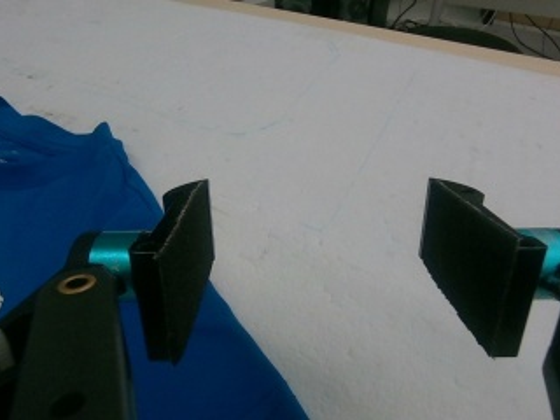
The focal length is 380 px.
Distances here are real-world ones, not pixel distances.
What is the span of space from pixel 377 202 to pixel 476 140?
97 millimetres

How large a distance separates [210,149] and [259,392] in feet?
0.53

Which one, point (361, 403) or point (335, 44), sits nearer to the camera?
point (361, 403)

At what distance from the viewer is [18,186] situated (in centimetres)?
22.6

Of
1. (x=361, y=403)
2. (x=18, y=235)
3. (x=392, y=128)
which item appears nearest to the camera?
(x=361, y=403)

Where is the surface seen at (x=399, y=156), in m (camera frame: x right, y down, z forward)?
(0.078, -0.035, 0.247)

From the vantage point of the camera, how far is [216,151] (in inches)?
10.03

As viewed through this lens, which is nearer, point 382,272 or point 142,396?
point 142,396

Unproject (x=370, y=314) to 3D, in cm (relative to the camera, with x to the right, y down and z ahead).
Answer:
(4.1, 4.7, 17.1)

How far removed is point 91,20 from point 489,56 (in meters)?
0.42

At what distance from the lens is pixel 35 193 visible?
0.732ft

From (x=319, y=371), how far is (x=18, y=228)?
0.18 meters

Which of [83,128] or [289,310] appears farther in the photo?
[83,128]

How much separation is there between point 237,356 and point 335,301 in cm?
5.1

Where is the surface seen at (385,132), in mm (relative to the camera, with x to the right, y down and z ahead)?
(75, -55, 267)

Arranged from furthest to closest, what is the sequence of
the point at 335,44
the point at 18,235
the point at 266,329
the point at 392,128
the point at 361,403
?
the point at 335,44 → the point at 392,128 → the point at 18,235 → the point at 266,329 → the point at 361,403

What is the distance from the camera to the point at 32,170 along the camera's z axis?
231 millimetres

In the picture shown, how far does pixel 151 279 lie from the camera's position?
7.2 cm

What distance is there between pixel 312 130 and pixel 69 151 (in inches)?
6.41

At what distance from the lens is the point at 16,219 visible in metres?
0.21

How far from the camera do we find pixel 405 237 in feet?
0.66

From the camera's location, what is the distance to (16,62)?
35.5 centimetres

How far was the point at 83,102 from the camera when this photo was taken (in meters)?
0.30
